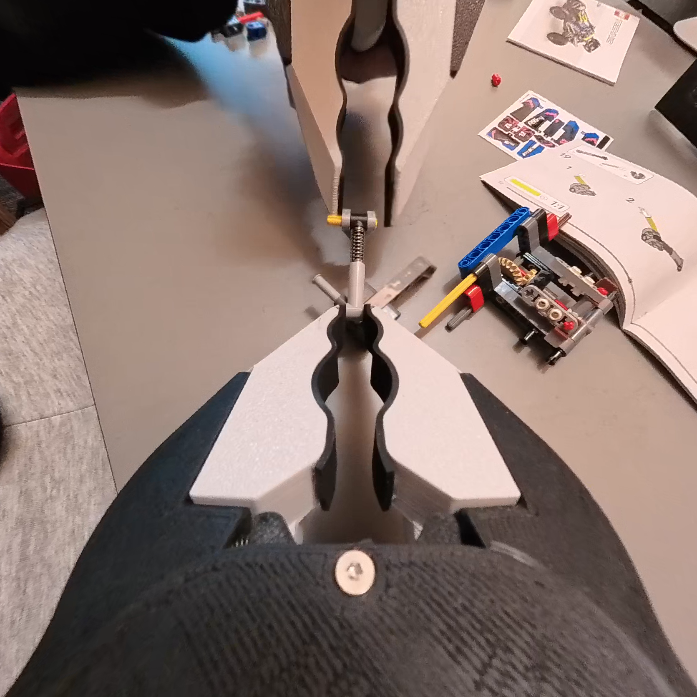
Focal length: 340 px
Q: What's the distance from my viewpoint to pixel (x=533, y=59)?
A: 0.290 metres.
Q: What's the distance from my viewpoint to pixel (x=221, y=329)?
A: 0.169 metres.
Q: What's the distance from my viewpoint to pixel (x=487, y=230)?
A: 0.210 metres.
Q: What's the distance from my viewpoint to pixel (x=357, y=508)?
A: 0.146 metres.
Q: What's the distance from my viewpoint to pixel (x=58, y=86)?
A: 0.220 metres.
